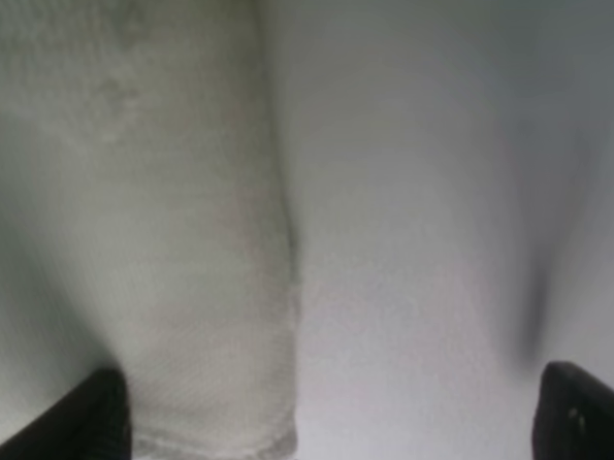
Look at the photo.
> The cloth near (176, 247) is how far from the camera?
About 11 cm.
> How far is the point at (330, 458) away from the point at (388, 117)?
About 7 cm.
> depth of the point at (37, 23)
About 9 cm.
